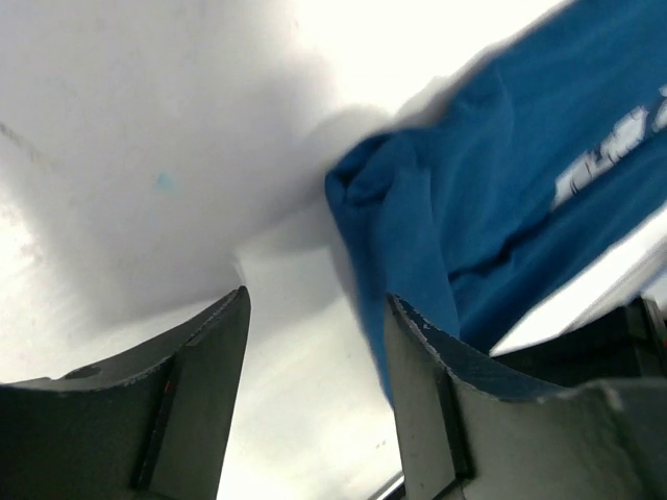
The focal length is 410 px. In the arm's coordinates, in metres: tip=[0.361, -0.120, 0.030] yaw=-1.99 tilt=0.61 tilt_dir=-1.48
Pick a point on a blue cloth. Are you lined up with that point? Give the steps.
Blue cloth: pixel (448, 219)
Spot straight below the gripper: (289, 269)
Offset right in the picture ≈ 0.080 m
Offset up in the picture ≈ 0.004 m
Picture right, in the arm's axes = (cos(yaw), sin(yaw)) = (cos(-1.99), sin(-1.99)) = (-0.407, -0.913)
Picture up, in the arm's axes = (-sin(yaw), cos(yaw)) = (0.913, -0.407)
Move = offset right × picture right + offset up × picture up = 0.080 × (-0.407, -0.913) + 0.004 × (0.913, -0.407) = (-0.029, -0.075) m
Goal = tip + move = (0.361, -0.120) + (-0.029, -0.075) = (0.332, -0.195) m
Length of the move = √((-0.029)² + (-0.075)²) = 0.080 m
Lined up (within 0.02 m)? 0.080 ≥ 0.02, so no
